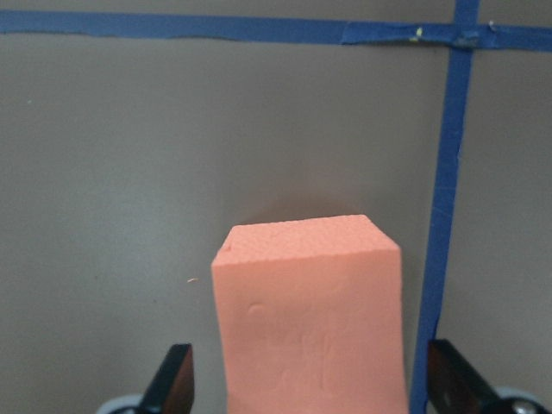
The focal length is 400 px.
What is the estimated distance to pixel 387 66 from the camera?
169 millimetres

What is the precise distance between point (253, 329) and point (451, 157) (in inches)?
4.51

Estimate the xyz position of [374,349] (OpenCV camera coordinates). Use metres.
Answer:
(0.030, 0.044, 0.124)

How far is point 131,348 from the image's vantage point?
19.1 cm

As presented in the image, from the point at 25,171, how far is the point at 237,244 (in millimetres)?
107

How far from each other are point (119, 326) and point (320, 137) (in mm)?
128

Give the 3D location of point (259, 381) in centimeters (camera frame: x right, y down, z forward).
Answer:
(-0.6, 5.5, 12.7)

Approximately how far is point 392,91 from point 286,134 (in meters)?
0.05

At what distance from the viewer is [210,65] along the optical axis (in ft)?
0.56

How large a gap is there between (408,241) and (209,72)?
115 millimetres

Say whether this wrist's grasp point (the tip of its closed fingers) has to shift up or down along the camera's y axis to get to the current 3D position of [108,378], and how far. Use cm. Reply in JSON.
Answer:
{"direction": "down", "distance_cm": 2.5}

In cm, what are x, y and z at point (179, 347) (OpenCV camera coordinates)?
(-3.5, 4.9, 14.3)

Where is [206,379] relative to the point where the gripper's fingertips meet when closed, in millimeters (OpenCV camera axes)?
(-46, 25, 33)

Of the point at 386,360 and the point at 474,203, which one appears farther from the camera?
the point at 474,203

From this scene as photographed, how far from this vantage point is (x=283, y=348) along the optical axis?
0.411 feet

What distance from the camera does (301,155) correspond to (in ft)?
0.58

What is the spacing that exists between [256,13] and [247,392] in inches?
5.72

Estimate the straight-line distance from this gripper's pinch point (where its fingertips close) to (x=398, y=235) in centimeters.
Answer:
6.6

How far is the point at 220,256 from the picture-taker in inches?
5.14

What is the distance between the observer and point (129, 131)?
6.88 inches

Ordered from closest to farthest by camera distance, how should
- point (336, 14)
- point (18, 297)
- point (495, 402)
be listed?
point (495, 402) → point (336, 14) → point (18, 297)

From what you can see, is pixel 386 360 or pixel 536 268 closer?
pixel 386 360

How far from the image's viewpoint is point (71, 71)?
0.561ft

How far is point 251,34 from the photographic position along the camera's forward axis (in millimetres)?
168

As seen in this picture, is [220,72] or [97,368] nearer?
[220,72]

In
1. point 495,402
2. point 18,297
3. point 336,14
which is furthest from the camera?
point 18,297

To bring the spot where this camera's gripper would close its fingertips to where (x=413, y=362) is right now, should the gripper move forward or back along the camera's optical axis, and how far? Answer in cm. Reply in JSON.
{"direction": "forward", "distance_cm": 3.0}
